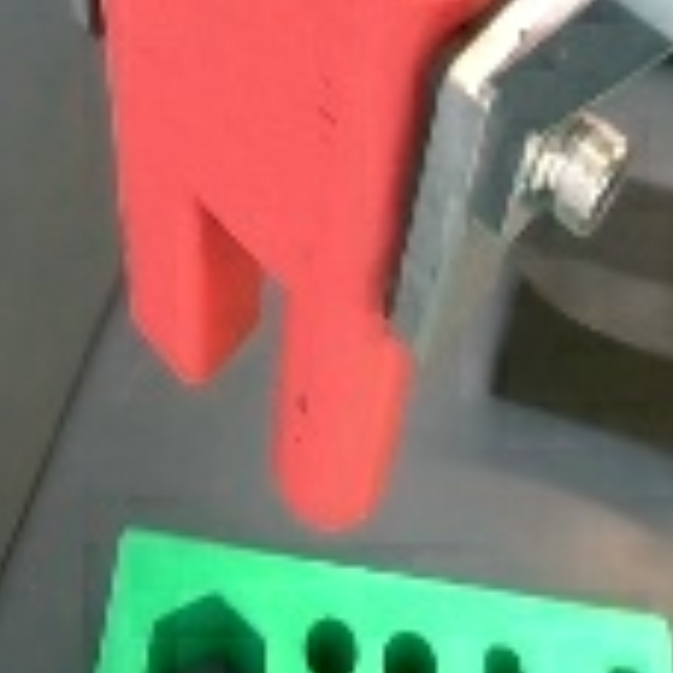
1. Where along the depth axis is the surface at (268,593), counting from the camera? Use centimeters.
39.0 cm
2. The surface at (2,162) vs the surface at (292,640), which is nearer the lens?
The surface at (292,640)
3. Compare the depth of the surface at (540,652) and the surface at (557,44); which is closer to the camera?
The surface at (557,44)
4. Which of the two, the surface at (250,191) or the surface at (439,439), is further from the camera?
The surface at (439,439)
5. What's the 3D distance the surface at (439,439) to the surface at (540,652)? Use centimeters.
11.8 cm
